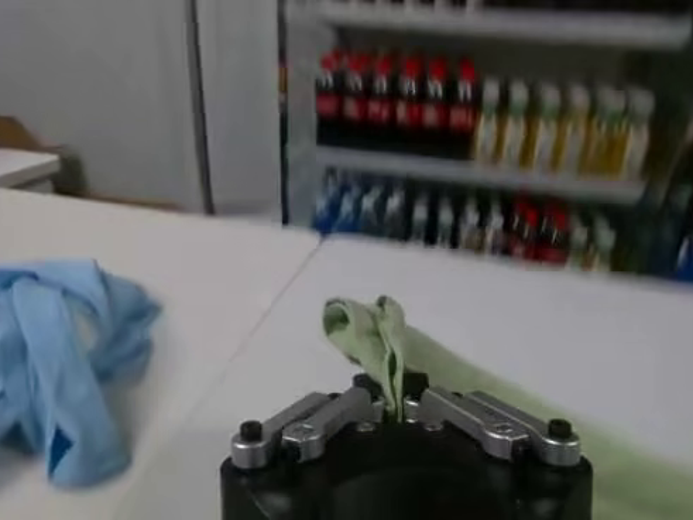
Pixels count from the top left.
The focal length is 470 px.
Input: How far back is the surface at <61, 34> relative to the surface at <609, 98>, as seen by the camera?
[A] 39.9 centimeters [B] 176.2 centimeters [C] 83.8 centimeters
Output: [C] 83.8 centimeters
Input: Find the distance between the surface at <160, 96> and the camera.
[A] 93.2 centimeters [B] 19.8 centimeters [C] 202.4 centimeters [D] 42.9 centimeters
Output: [C] 202.4 centimeters
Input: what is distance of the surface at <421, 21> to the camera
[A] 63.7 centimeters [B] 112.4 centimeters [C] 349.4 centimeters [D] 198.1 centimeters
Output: [B] 112.4 centimeters
